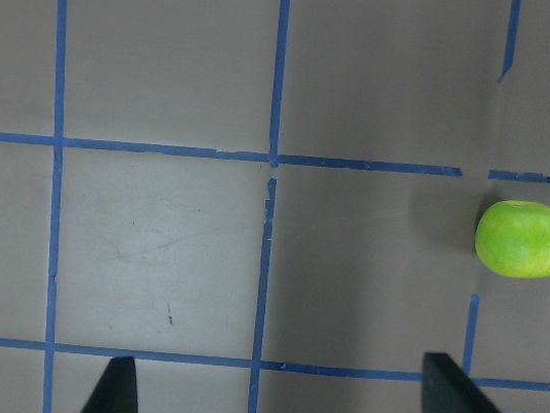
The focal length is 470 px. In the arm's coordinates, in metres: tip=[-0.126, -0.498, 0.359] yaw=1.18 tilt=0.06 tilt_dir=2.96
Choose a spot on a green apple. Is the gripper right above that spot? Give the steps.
Green apple: pixel (518, 230)
Going straight down, the gripper lands at: (257, 229)
Offset right in the image ≈ 0.253 m
Offset up in the image ≈ 0.003 m
Image right, in the arm's axes = (cos(yaw), sin(yaw)) = (cos(1.18), sin(1.18)) = (0.381, 0.925)
Image up, in the arm's axes = (-sin(yaw), cos(yaw)) = (-0.925, 0.381)
Move = offset right * image right + offset up * image up = 0.253 * (0.381, 0.925) + 0.003 * (-0.925, 0.381) = (0.094, 0.235) m
Target = tip + move = (-0.126, -0.498) + (0.094, 0.235) = (-0.032, -0.263) m
Length of the move = sqrt(0.094^2 + 0.235^2) = 0.253 m
Lined up (within 0.02 m)? 0.253 >= 0.02, so no
